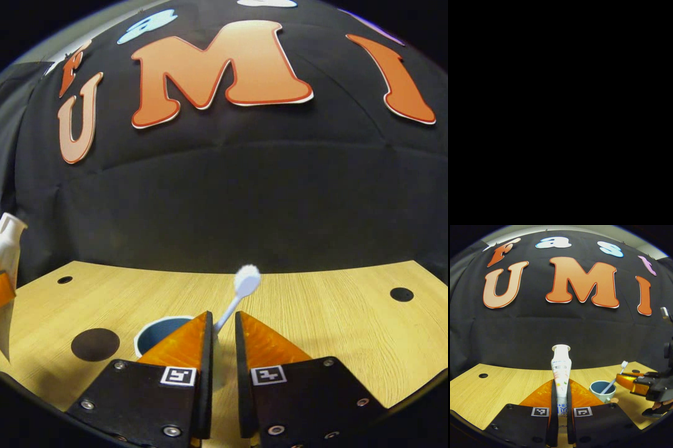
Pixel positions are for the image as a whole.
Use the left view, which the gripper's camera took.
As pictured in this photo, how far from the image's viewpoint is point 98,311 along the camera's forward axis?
0.310m

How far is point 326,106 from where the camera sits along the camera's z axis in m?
0.262

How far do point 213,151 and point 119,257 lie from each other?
44.6 centimetres

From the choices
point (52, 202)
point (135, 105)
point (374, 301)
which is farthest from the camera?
point (52, 202)

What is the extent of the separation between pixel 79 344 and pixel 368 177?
24.32 inches

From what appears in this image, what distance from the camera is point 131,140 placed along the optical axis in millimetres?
381

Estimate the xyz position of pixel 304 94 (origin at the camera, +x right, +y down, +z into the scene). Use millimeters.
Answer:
(145, -266, 261)

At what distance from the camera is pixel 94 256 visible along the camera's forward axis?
582mm

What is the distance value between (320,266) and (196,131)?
418 mm

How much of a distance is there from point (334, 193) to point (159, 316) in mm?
418

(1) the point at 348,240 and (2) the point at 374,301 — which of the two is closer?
(2) the point at 374,301

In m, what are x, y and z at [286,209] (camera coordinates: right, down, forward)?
(0.119, -0.032, 0.368)

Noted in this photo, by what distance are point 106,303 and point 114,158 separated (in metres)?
0.388

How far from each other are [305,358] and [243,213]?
33.6 centimetres

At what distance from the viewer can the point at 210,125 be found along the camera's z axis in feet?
1.092

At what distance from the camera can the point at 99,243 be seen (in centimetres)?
54.3

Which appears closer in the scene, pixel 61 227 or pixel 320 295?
pixel 320 295

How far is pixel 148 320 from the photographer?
299 millimetres

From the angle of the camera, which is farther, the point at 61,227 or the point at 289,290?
the point at 61,227

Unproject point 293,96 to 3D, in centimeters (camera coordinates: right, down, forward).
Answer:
(12.5, -25.9, 27.0)

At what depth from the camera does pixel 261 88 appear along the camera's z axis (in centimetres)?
27.6

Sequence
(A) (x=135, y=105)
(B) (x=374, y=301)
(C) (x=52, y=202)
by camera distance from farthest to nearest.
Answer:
(C) (x=52, y=202), (A) (x=135, y=105), (B) (x=374, y=301)

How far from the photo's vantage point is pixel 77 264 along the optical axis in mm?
583
